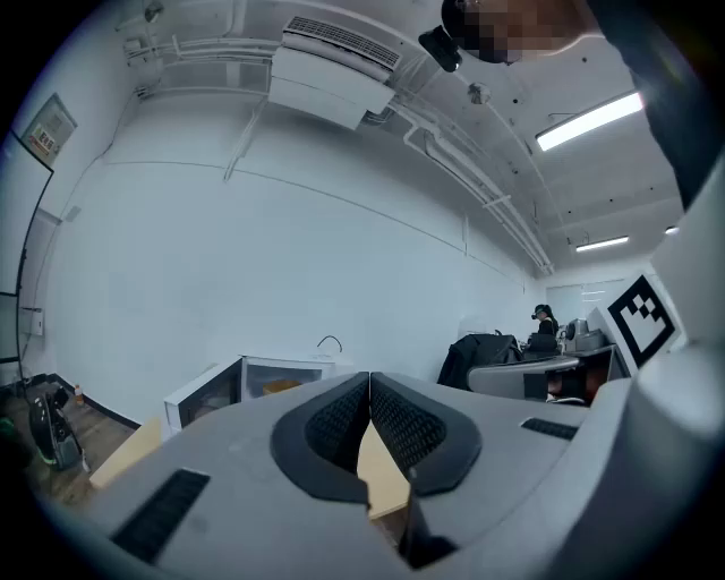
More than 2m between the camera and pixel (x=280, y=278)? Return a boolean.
false
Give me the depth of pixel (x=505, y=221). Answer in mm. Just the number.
1923
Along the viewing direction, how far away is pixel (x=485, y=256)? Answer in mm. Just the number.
2220
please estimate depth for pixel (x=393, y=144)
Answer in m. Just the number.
1.593
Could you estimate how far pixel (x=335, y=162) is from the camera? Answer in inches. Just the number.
50.0
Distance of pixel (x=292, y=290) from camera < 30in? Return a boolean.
false
